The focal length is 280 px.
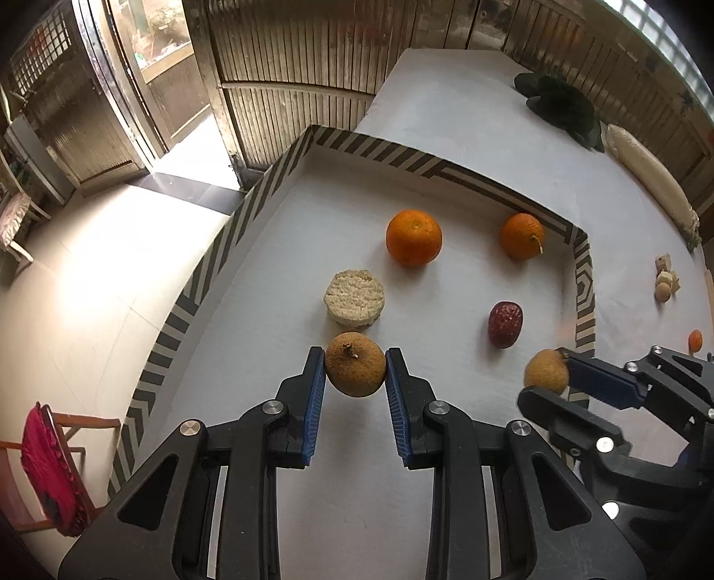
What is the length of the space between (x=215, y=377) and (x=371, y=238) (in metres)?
0.128

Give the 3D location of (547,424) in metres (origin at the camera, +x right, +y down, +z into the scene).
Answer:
(0.082, 0.056, 0.086)

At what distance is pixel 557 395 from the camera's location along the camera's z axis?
3.36 inches

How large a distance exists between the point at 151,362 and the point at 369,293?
0.119 metres

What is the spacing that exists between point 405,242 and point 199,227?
125.0cm

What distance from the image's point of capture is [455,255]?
17.3 cm

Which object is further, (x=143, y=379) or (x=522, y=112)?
(x=522, y=112)

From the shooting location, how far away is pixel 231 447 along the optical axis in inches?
2.55

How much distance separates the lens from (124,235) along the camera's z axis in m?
1.090

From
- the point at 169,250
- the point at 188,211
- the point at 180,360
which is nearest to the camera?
the point at 180,360

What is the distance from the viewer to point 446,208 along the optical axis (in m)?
0.186

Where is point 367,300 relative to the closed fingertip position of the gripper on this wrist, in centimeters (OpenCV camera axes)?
(0.7, -3.1, 0.9)

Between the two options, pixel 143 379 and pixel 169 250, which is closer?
pixel 143 379

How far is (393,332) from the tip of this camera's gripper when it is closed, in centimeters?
3.4

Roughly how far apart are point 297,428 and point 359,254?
4.64 inches

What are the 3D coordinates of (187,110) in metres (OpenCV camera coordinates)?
(-1.112, -1.213, 1.286)

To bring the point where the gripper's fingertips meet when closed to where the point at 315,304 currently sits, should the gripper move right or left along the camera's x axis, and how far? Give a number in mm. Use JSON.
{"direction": "left", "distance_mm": 22}

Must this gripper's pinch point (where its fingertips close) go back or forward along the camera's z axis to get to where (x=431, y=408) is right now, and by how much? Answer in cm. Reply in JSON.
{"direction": "back", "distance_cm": 5.3}

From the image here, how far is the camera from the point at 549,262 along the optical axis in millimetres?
175

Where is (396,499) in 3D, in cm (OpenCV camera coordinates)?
(2.3, 11.2, 11.6)

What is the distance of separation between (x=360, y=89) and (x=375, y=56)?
0.386ft

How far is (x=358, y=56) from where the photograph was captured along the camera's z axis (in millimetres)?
500

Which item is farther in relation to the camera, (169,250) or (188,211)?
(188,211)

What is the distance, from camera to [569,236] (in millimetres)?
158

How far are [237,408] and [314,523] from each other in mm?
78

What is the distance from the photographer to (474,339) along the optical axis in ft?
0.500

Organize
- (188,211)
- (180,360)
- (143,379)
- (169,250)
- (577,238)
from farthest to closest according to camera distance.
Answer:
(188,211)
(169,250)
(577,238)
(180,360)
(143,379)
